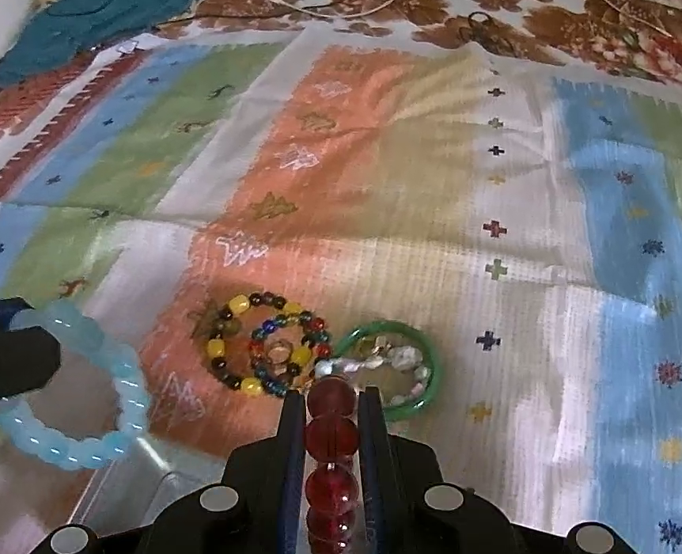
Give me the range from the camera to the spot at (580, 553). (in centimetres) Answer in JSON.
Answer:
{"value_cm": 6.0}
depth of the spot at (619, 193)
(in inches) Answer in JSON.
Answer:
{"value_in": 16.2}
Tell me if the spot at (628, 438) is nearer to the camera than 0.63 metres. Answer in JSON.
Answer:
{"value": true}
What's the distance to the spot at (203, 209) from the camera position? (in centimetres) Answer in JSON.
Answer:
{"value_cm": 42.0}
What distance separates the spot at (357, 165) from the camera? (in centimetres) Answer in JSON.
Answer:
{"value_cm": 45.1}
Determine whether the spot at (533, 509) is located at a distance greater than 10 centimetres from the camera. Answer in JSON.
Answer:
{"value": true}
